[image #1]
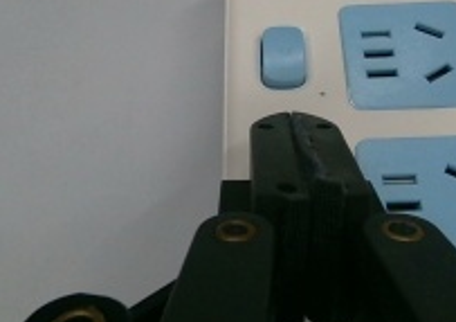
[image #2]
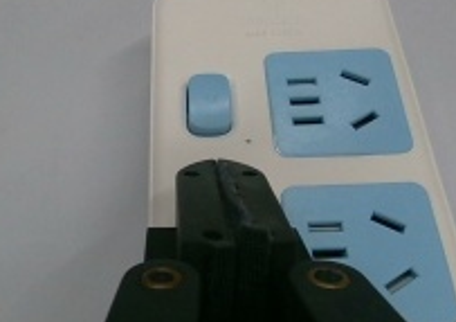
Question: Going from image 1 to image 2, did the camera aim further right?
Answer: yes

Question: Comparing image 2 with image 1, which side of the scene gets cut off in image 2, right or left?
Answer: left

